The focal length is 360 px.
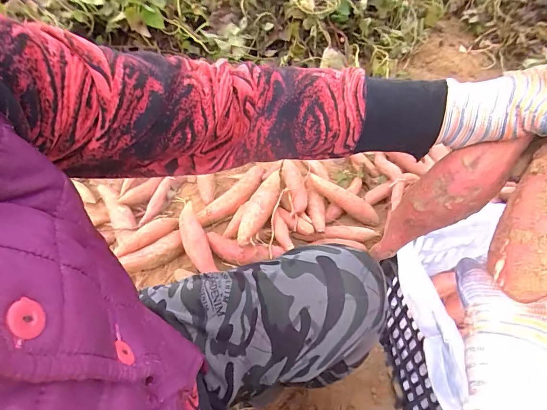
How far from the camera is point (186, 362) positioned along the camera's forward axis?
0.337 meters

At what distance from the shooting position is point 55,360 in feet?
0.520

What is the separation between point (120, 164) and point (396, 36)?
1.452 m

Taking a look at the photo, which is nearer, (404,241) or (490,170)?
(490,170)

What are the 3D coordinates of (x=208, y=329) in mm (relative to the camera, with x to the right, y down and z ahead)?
(-71, 137, 394)

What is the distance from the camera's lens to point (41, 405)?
153mm

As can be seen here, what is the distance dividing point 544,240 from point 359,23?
4.612 ft

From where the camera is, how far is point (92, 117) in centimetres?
24.2

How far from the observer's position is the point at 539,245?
0.847 ft

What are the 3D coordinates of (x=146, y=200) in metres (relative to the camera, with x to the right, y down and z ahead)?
(-0.341, -0.011, 0.966)

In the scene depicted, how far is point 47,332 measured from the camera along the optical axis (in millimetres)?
162

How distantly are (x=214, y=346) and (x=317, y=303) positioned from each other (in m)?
0.133

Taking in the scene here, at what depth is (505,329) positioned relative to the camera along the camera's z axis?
23.7 centimetres

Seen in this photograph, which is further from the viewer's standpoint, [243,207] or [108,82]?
[243,207]

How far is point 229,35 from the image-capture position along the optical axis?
1.426 meters

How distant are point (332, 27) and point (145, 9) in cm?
71.3

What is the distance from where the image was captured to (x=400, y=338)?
27.36 inches

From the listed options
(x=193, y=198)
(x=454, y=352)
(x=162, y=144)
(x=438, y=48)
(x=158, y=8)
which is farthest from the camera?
(x=438, y=48)

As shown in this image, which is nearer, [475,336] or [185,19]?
[475,336]

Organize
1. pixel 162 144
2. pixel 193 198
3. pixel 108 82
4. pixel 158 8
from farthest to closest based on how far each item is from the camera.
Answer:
pixel 158 8
pixel 193 198
pixel 162 144
pixel 108 82

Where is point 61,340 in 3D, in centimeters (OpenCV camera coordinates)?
(-9.8, 6.3, 16.6)

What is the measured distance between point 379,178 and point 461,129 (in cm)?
70.0

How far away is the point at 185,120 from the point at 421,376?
0.586 meters
